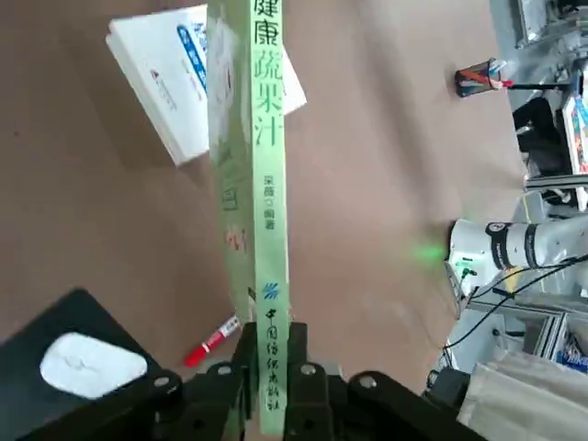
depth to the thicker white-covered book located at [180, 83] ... 0.448m
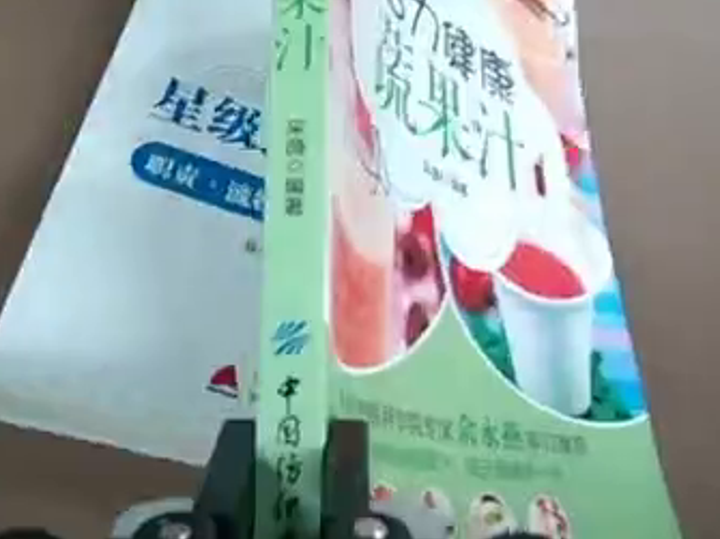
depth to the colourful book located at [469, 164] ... 0.243m
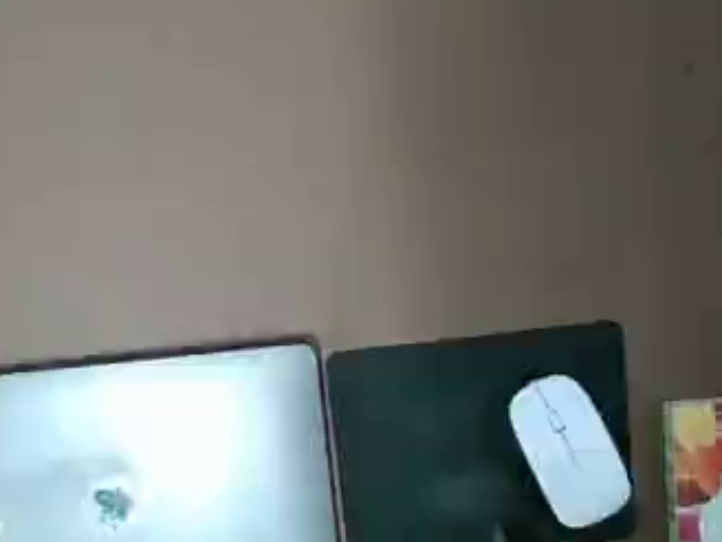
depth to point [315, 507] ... 0.611m
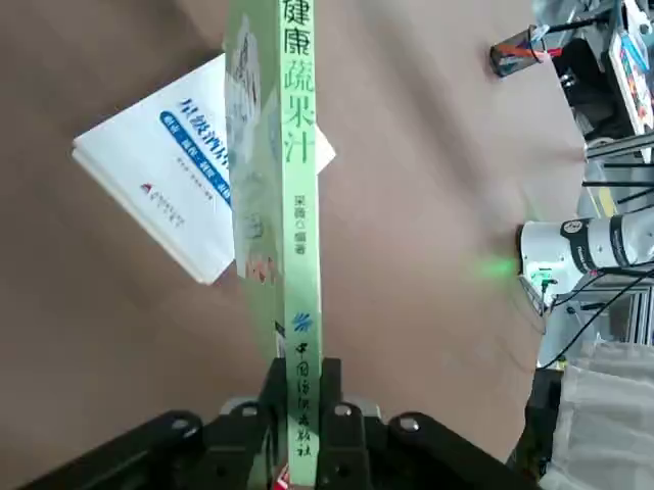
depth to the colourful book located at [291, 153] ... 0.123m
